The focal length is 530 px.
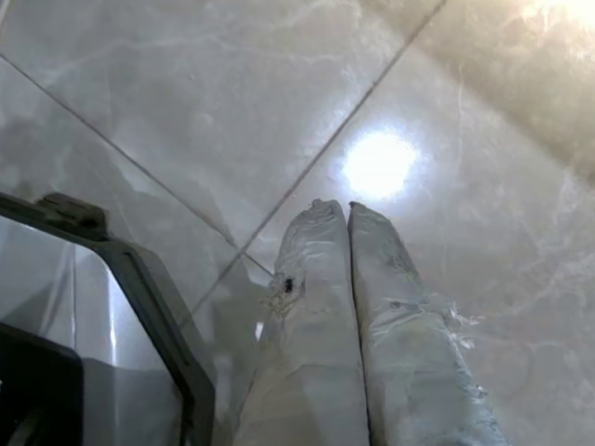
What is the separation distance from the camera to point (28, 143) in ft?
2.228

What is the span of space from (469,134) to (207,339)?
0.409 m

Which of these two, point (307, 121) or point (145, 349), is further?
point (307, 121)

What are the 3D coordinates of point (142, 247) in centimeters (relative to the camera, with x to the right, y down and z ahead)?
(-19.3, 3.1, 67.6)

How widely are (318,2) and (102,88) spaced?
282mm

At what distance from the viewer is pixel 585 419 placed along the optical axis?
0.644 meters

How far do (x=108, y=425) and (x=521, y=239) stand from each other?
49.6 centimetres

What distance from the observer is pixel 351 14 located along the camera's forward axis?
25.63 inches

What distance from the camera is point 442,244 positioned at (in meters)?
0.650

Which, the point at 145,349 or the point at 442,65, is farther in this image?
the point at 442,65

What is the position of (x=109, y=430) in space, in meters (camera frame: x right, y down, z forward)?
(-0.156, 0.173, 0.439)

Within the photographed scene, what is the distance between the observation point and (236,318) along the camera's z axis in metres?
0.669

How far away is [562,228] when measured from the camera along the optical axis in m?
0.641

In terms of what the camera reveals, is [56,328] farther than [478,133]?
No

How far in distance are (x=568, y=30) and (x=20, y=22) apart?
0.661 metres

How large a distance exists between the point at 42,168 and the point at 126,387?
36.1 centimetres

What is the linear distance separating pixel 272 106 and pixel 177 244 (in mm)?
206

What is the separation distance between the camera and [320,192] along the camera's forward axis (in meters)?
0.666

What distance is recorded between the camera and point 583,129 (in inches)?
25.06

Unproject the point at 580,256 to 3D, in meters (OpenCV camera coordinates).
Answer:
(0.342, 0.041, 0.640)

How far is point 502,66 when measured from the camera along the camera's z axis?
0.641m
